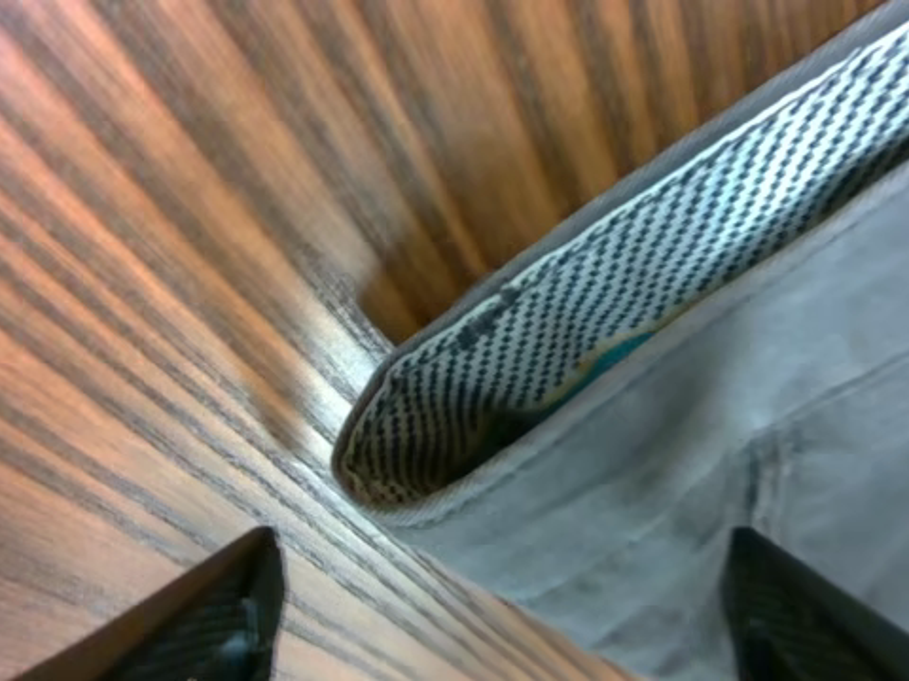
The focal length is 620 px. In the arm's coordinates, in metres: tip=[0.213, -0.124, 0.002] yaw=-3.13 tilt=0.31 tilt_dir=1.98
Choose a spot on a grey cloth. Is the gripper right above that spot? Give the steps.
Grey cloth: pixel (862, 409)
Spot straight below the gripper: (502, 559)
Error right in the image: about 0.061 m
Error up in the image: about 0.013 m
Image right, in the arm's axes = (cos(yaw), sin(yaw)) = (cos(-3.13), sin(-3.13)) = (-1.000, -0.012)
Image up, in the arm's axes = (-sin(yaw), cos(yaw)) = (0.012, -1.000)
Move = error right * image right + error up * image up = 0.061 * (-1.000, -0.012) + 0.013 * (0.012, -1.000) = (-0.061, -0.014) m
Target = tip + move = (0.213, -0.124) + (-0.061, -0.014) = (0.152, -0.138) m
Distance to move = sqrt((-0.061)^2 + (-0.014)^2) = 0.063 m
Lined up (within 0.02 m)? 0.063 >= 0.02, so no
